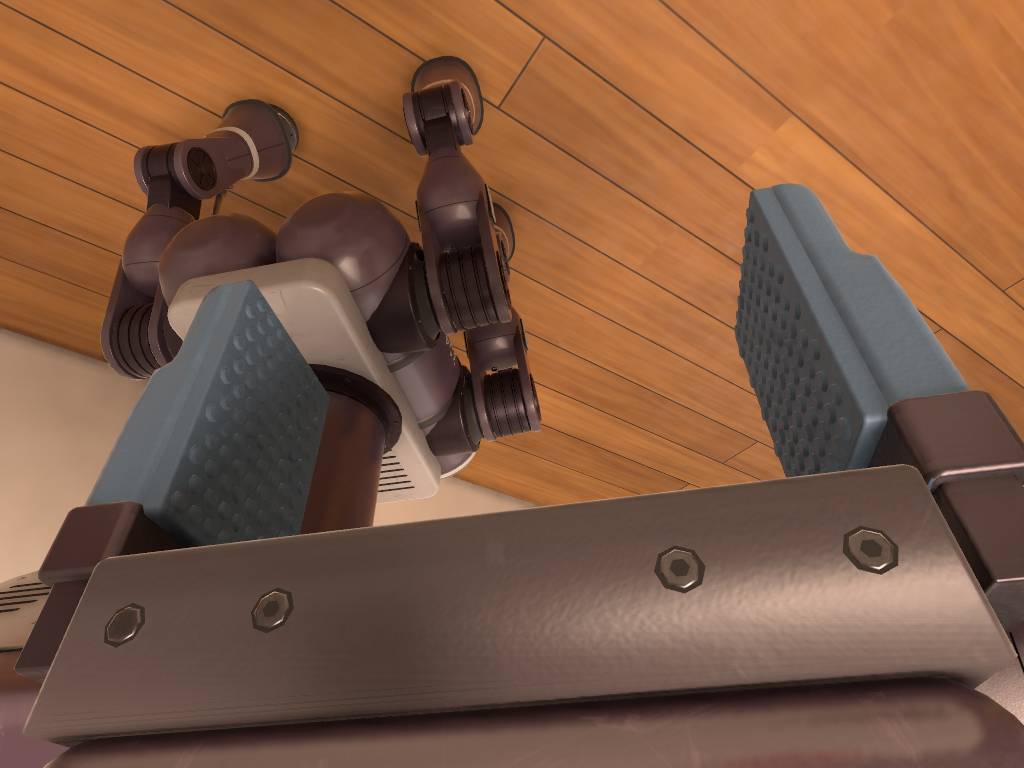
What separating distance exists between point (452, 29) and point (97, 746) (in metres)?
1.105

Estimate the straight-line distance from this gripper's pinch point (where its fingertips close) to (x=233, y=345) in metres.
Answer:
0.053

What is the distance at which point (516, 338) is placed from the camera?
2.959 ft

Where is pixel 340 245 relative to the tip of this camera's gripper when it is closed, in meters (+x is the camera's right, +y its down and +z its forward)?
(-0.179, -0.130, 0.520)

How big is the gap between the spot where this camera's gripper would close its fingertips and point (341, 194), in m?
0.621

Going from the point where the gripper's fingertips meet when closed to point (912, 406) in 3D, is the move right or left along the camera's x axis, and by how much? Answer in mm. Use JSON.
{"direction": "right", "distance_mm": 48}

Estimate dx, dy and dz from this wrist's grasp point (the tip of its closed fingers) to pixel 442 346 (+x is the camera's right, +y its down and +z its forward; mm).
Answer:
(-90, -33, 684)

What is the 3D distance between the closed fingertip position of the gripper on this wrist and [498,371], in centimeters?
85.5

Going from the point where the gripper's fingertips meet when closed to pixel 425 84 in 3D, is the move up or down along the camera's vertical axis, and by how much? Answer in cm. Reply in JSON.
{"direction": "up", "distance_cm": 43.2}

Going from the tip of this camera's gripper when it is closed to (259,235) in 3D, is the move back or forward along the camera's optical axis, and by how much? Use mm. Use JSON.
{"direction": "forward", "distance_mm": 574}

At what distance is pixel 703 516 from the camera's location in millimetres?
64

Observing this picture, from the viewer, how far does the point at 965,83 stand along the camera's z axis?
3.499 feet

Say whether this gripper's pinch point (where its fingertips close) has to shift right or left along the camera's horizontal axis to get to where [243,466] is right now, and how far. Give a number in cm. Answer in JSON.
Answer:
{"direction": "left", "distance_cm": 4.6}

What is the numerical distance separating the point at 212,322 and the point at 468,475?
1.890 metres

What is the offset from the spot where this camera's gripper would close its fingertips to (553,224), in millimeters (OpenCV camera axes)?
(86, -311, 1138)

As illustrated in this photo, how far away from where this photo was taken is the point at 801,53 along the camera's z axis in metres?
1.025

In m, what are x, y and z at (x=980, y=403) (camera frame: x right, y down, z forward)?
(0.054, 0.002, 0.072)

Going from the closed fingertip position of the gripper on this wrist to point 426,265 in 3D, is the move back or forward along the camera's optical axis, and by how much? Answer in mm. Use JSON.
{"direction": "forward", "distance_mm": 576}

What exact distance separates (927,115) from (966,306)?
1.858ft

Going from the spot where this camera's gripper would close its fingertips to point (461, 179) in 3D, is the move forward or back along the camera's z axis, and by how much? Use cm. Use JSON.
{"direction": "forward", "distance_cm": 59.5}
